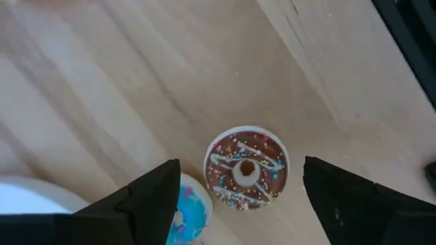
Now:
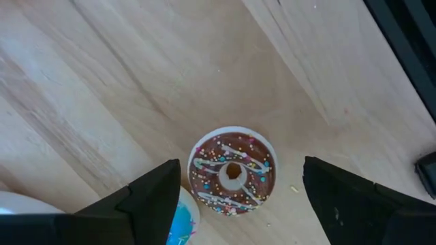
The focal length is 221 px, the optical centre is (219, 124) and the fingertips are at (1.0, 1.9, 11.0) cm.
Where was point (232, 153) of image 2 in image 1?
[247, 150]
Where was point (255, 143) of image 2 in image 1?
[269, 142]
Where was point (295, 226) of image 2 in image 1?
[304, 224]
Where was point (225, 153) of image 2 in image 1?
[241, 150]
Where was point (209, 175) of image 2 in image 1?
[224, 171]
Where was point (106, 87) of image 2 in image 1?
[131, 85]
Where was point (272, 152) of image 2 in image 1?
[284, 150]
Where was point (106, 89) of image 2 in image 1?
[130, 87]
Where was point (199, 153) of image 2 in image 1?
[216, 149]
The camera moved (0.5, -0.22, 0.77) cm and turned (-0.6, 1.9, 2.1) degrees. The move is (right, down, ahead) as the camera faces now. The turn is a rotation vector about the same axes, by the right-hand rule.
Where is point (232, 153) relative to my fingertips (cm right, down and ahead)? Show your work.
Match in image 1: (247, 150)
Lens distortion: small
Without the rotation = (247, 150) rotated by (0.6, -1.9, -2.1) degrees = (240, 147)
Shift in x = 240 - 232 = 8 px, too small to triangulate
Depth by eye: about 10.7 cm
Right of the camera = (x - centre x) * depth / focal length = (232 - 219) * 10.7 / 221 = 0.6 cm
Down from the camera = (y - centre y) * depth / focal length = (153 - 124) * 10.7 / 221 = 1.4 cm
From the fingertips = (right, down, depth) - fingertips = (0.6, 1.4, 10.7) - (1.0, 1.9, 11.0) = (-0.4, -0.5, -0.3) cm
Between the fingers? yes
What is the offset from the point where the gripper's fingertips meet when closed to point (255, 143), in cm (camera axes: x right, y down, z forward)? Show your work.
Match in image 1: (269, 142)
Lens distortion: small
Without the rotation = (269, 142) rotated by (0.6, -1.9, -2.1) degrees = (262, 138)
Shift in x = 262 - 255 = 7 px, too small to triangulate
Depth by eye: about 10.8 cm
Right of the camera = (x - centre x) * depth / focal length = (255 - 219) * 10.8 / 221 = 1.8 cm
Down from the camera = (y - centre y) * depth / focal length = (143 - 124) * 10.8 / 221 = 0.9 cm
From the fingertips = (right, down, depth) - fingertips = (1.8, 0.9, 10.8) - (1.0, 1.9, 11.0) = (0.8, -1.0, -0.2) cm
Between the fingers? yes
